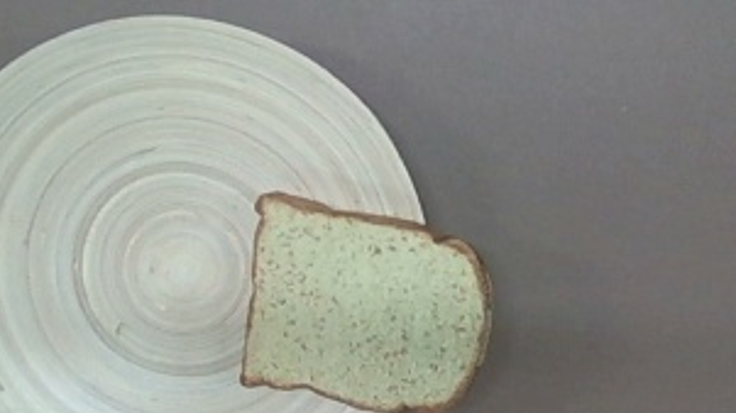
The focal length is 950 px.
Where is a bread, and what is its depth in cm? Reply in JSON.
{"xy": [368, 306], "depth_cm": 53.9}
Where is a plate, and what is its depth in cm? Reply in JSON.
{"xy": [79, 260], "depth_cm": 57.4}
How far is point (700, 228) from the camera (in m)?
0.581
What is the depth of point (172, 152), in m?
0.562
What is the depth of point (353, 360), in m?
0.544
